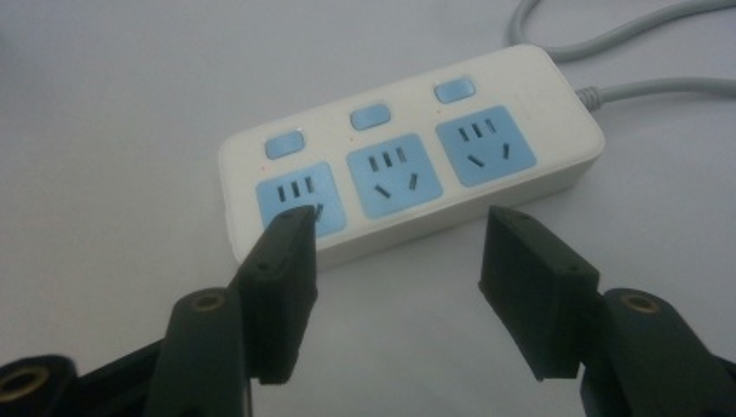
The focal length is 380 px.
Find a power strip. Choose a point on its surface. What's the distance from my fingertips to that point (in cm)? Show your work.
Where the fingertips would meet: at (397, 230), depth ≈ 11.2 cm
Power strip: at (474, 136), depth ≈ 16.7 cm
Forward = object depth - fingertip depth = 16.7 - 11.2 = 5.5 cm
Right of the fingertips ≈ 3.9 cm
Down from the fingertips ≈ -3.8 cm
Straight-line distance = √(forward² + right² + down²) = √(5.5² + 3.9² + (-3.8)²) = 7.7 cm
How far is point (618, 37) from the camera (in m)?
0.21
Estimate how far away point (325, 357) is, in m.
0.16
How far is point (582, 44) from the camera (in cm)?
21.2
